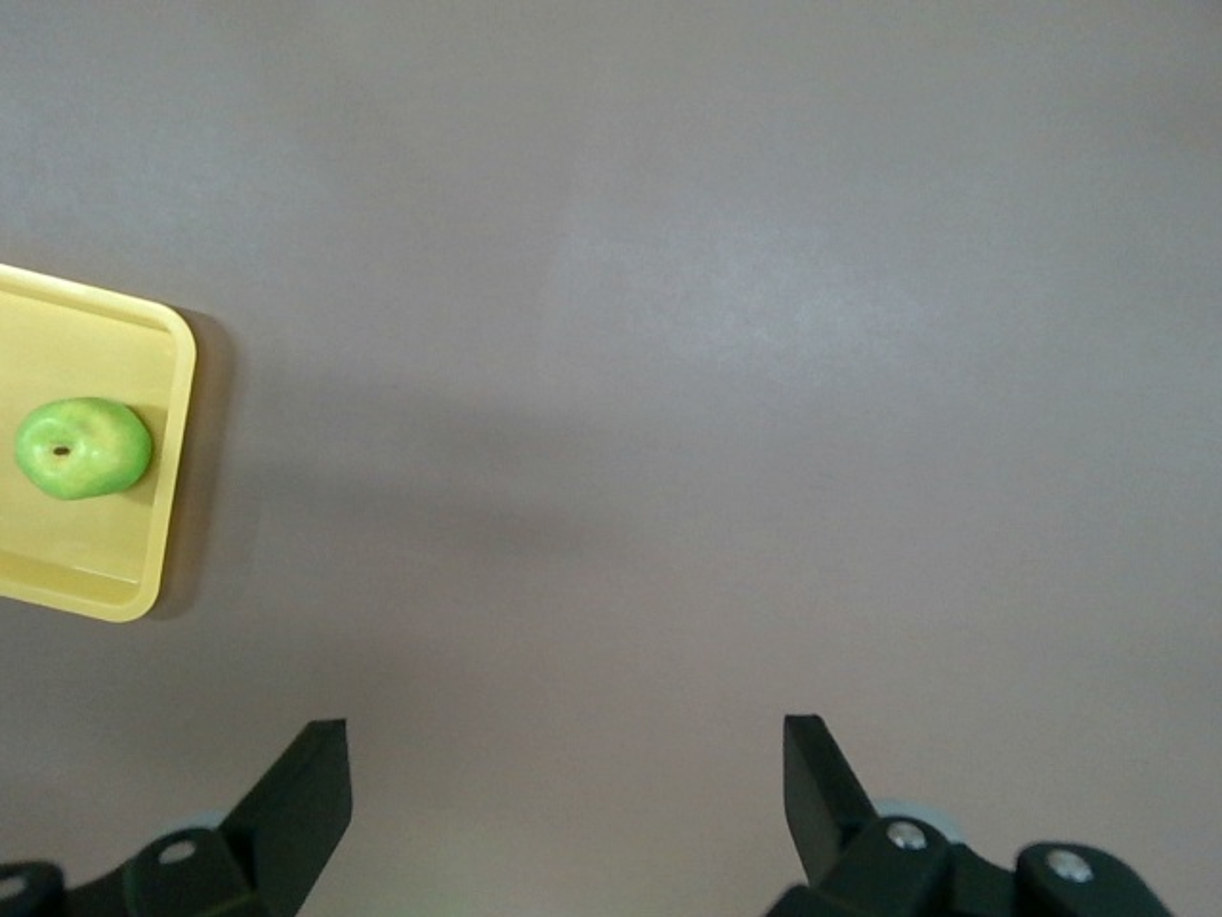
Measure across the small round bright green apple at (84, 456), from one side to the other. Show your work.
Actual span ≈ 7.4 cm
Opposite edges: (84, 398), (84, 497)
Apparent span = 497 − 398 = 99 px
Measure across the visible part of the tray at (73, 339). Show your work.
Actual span ≈ 26.4 cm
Opposite edges: (97, 289), (97, 618)
Apparent span = 618 − 289 = 329 px
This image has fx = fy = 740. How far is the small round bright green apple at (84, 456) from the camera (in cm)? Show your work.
Distance = focal length × actual span ÷ apparent span = 740 × 7.4 ÷ 99 = 55.3 cm
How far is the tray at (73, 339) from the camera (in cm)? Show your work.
Distance = focal length × actual span ÷ apparent span = 740 × 26.4 ÷ 329 = 59.4 cm
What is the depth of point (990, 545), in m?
0.606
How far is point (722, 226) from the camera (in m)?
0.572
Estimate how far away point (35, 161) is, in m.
0.574
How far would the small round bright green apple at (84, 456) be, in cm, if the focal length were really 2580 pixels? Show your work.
Distance = focal length × actual span ÷ apparent span = 2580 × 7.4 ÷ 99 = 192.8 cm
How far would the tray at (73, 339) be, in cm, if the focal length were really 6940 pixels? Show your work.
Distance = focal length × actual span ÷ apparent span = 6940 × 26.4 ÷ 329 = 556.9 cm
